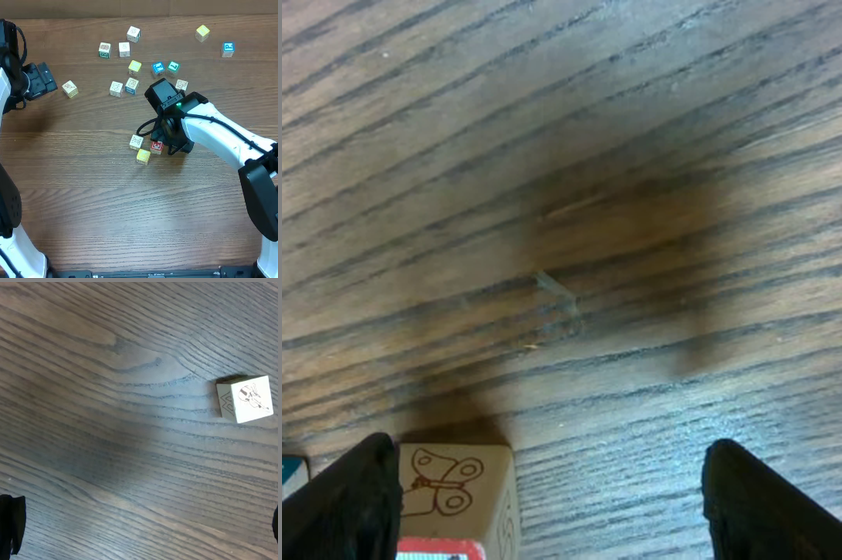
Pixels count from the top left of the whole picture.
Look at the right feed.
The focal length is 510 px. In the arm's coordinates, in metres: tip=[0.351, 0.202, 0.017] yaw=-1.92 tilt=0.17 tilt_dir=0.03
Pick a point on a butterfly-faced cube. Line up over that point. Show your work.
Butterfly-faced cube: at (450, 480)
Where the gripper would land: (570, 399)
Offset right in the image ≈ -0.026 m
Offset up in the image ≈ -0.015 m
Image right, in the arm's axes = (cos(yaw), sin(yaw)) = (cos(-1.92), sin(-1.92)) = (-0.342, -0.940)
Image up, in the arm's axes = (-sin(yaw), cos(yaw)) = (0.940, -0.342)
Move = offset right * image right + offset up * image up = -0.026 * (-0.342, -0.940) + (-0.015) * (0.940, -0.342) = (-0.005, 0.030) m
New position = tip + move = (0.351, 0.202) + (-0.005, 0.030) = (0.346, 0.232) m
Distance to move = sqrt((-0.005)^2 + 0.030^2) = 0.030 m
Lined up to begin with (within 0.02 m)? 0.030 >= 0.02, so no
